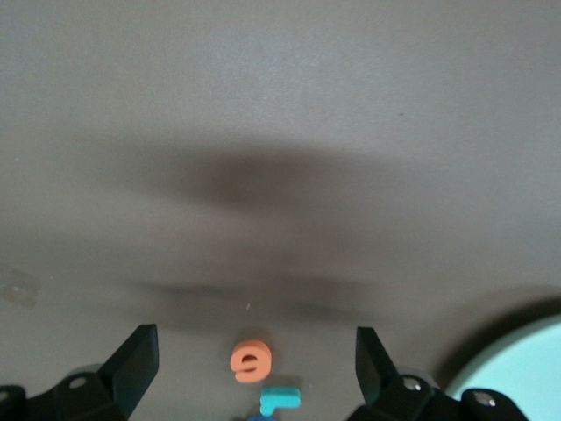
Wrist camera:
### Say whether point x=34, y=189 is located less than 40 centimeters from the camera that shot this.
yes

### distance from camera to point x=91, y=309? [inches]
8.2 inches

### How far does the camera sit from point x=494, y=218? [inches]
7.6 inches

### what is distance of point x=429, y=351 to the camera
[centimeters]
21.4 centimeters

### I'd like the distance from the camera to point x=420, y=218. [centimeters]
19.5 centimeters

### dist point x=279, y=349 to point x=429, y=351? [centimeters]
9.5 centimeters

